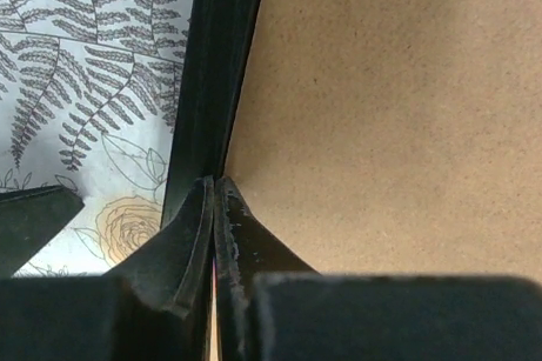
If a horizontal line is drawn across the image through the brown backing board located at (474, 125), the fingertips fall below it.
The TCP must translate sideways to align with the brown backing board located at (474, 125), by 6 cm to the right.
